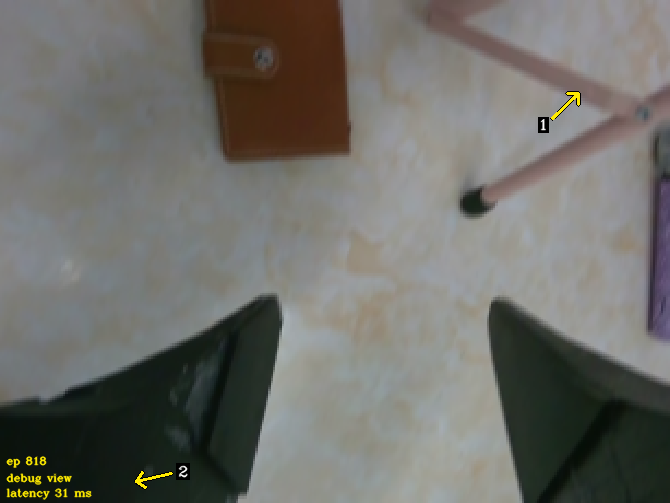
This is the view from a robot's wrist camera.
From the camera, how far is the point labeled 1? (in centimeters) about 21.4 cm
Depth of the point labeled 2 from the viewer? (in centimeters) about 6.9 cm
